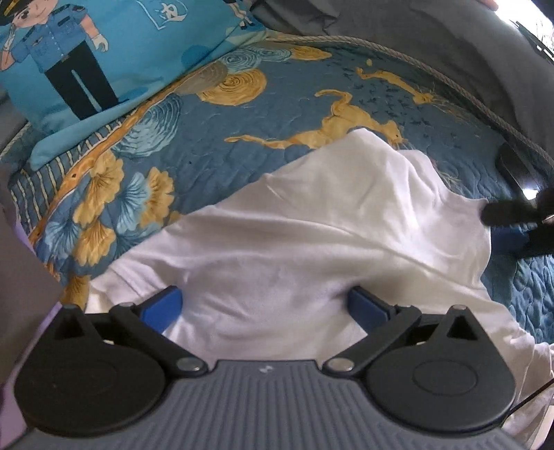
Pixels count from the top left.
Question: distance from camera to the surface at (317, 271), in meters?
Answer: About 0.139 meters

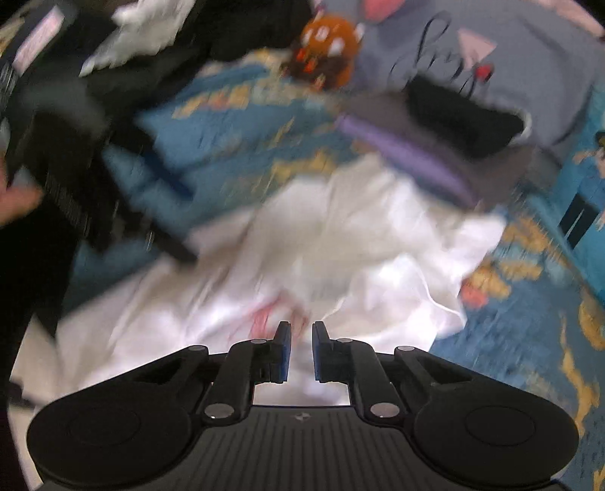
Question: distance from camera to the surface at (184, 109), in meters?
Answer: About 0.470 meters

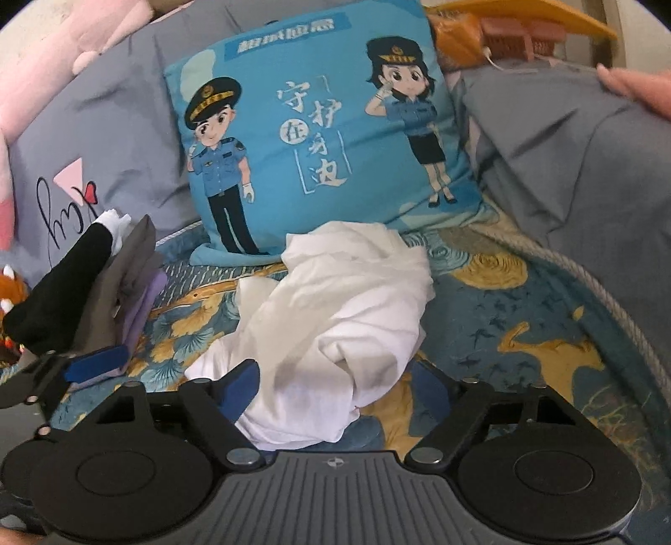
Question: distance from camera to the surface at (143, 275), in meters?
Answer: About 0.339 meters

